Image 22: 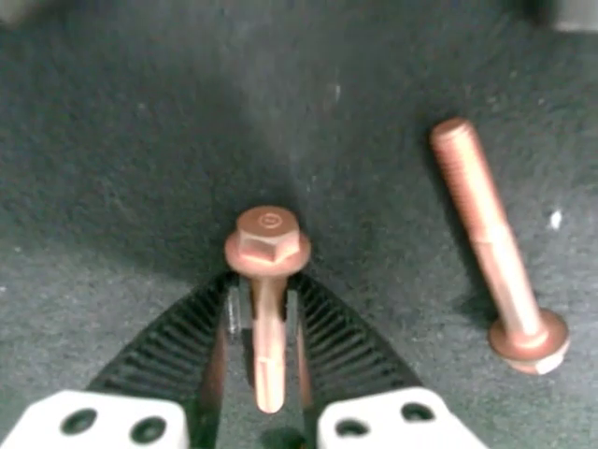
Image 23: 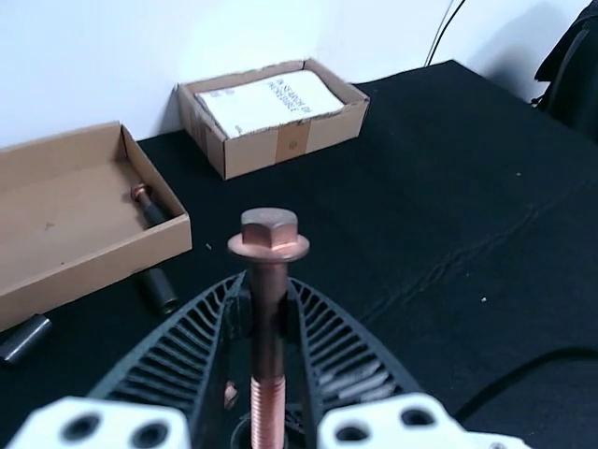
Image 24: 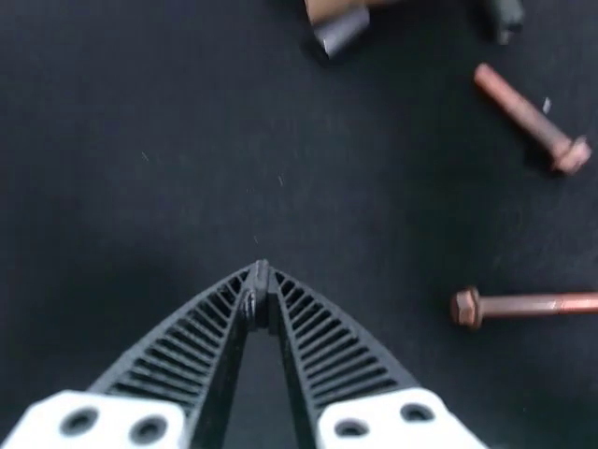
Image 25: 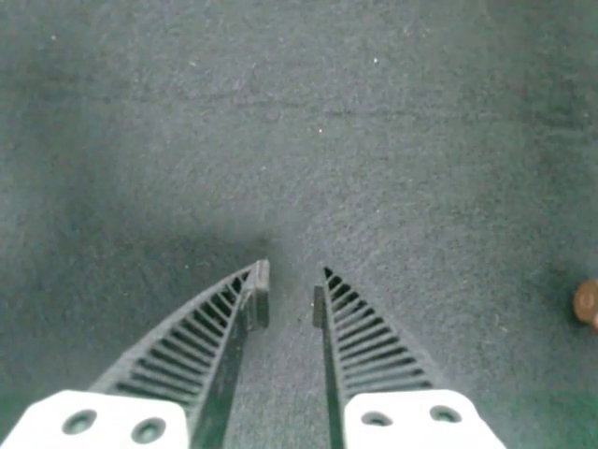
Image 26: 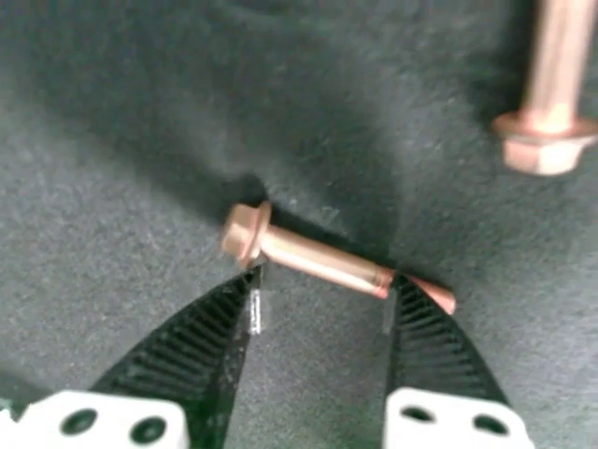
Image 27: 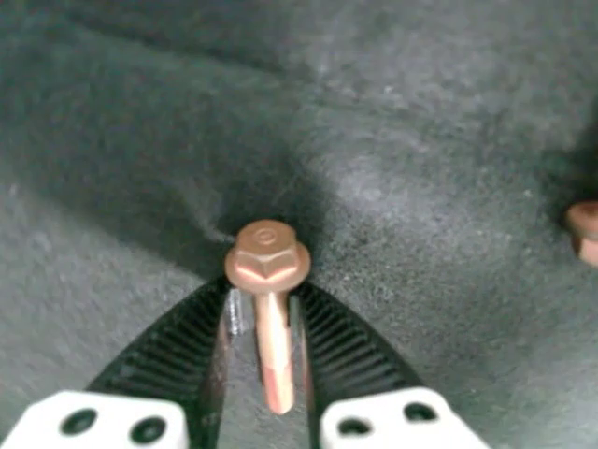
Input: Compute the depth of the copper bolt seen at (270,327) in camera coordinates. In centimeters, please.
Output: 11.8 cm
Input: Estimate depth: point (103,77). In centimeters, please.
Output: 9.8 cm
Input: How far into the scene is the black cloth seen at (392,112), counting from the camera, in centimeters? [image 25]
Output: 15.8 cm
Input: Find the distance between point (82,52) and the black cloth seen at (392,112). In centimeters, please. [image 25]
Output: 12.2 cm
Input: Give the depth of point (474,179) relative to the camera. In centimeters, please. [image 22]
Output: 10.2 cm
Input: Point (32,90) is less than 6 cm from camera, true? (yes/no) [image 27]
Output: no
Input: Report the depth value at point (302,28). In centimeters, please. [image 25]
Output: 16.5 cm
